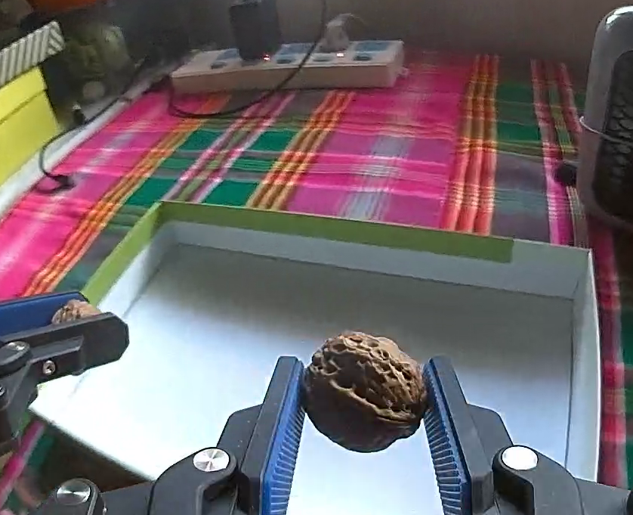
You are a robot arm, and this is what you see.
nearest pick (the surface at 176,103, the surface at 130,376)	The surface at 130,376
extra depth of the surface at 269,53 over the surface at 183,368	25 cm
the surface at 412,48 camera range	50 cm
the surface at 407,7 z distance from camera	50 cm
